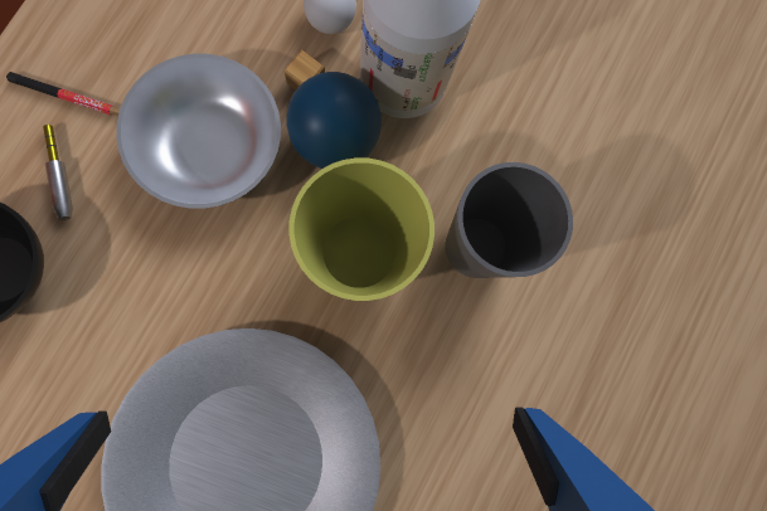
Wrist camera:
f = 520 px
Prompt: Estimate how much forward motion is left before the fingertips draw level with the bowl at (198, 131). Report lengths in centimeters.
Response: 30.6 cm

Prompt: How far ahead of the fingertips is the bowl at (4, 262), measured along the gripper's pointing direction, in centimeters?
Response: 25.5 cm

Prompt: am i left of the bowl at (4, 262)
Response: nope

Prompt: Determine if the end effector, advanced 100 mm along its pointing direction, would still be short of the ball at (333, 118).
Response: yep

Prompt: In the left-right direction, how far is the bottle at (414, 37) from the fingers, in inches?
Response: 1.8 in right

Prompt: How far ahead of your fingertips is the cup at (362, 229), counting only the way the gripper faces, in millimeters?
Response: 272 mm

